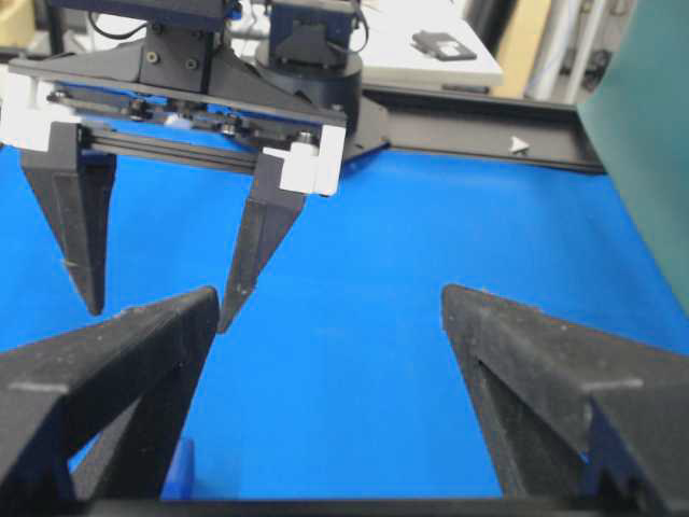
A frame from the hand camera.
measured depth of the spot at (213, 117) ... 28.9 cm.
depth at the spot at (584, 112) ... 89.4 cm.
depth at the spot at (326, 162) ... 28.7 cm.
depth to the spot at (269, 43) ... 72.6 cm.
